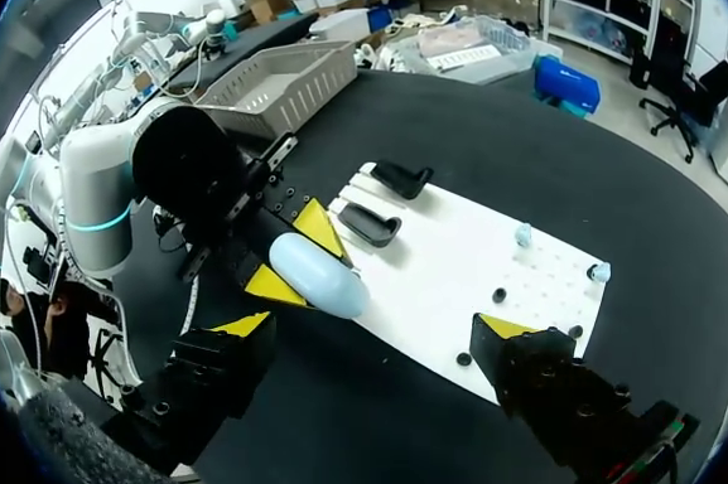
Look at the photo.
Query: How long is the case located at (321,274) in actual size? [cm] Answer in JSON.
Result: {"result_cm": 5.5}
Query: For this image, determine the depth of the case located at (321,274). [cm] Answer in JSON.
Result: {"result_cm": 11.1}
